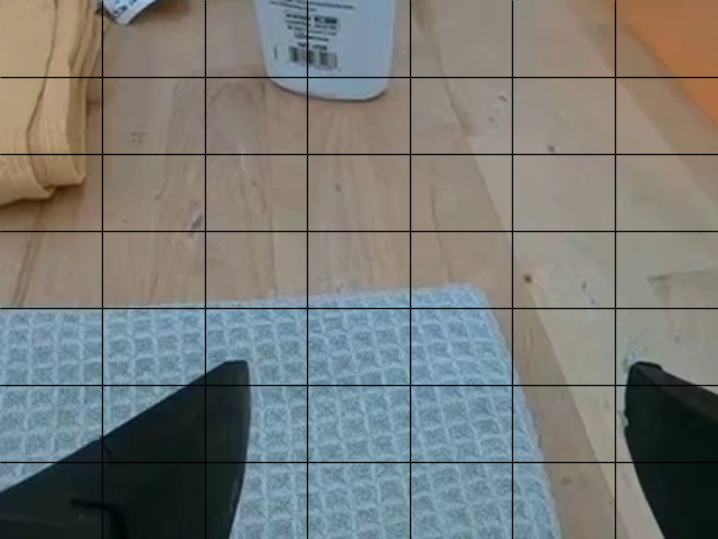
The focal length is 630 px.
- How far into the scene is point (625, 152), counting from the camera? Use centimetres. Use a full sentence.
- The camera's distance to point (625, 152) comes out to 29.2 centimeters.
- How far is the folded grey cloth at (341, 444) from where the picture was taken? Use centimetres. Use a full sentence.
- The camera is separated from the folded grey cloth at (341, 444) by 17.1 centimeters.
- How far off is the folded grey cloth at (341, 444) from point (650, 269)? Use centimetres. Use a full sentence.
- The distance separating point (650, 269) and the folded grey cloth at (341, 444) is roughly 14.6 centimeters.
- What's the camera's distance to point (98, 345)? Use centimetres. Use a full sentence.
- The camera sees point (98, 345) at a depth of 19.3 centimeters.
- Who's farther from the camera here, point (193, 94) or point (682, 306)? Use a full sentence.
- Comparing point (193, 94) with point (682, 306), the object at greater depth is point (193, 94).
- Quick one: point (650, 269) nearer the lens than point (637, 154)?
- Yes
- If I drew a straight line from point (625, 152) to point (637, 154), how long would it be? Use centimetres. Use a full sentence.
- The direct distance between point (625, 152) and point (637, 154) works out to 0.5 centimeters.
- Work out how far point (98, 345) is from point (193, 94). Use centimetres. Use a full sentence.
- The real-world distance between point (98, 345) and point (193, 94) is approximately 18.0 centimeters.
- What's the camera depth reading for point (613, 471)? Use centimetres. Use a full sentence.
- The estimated depth of point (613, 471) from the camera is 18.6 centimeters.
